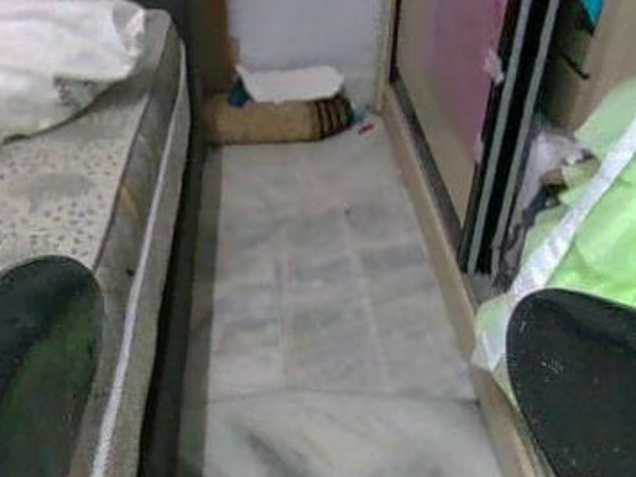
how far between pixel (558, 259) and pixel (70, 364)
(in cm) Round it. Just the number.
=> 80
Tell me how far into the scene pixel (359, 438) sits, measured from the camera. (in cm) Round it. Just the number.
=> 103
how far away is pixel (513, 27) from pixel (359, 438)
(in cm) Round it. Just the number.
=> 60
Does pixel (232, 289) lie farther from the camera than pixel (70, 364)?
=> Yes.
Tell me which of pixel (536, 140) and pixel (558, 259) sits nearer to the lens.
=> pixel (558, 259)
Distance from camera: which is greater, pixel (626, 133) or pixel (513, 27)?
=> pixel (513, 27)
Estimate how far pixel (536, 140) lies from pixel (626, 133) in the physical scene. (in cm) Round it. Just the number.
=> 28
